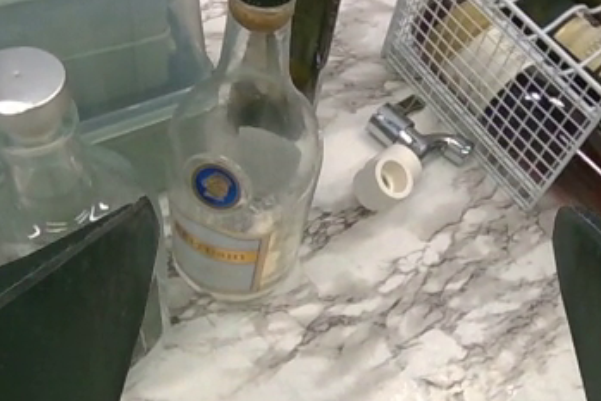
From the camera's view, a person staring at the marble at (396, 398) hears 'look at the silver cap at (18, 85)'. Which way do they turn, left or right?
left
Which way should the marble at (396, 398) slide to get closer to the centre of the photo, left or right?
left
Would the rack at (460, 40) be cut away before the middle if you cropped the photo bit by bit from its right side?
yes
If the rack at (460, 40) were pushed sideways toward the image's nearest edge, would it go right or left?
right
If the photo is revealed on screen with an upward wipe, which of the silver cap at (18, 85) or the marble at (396, 398) shows up first?
the marble
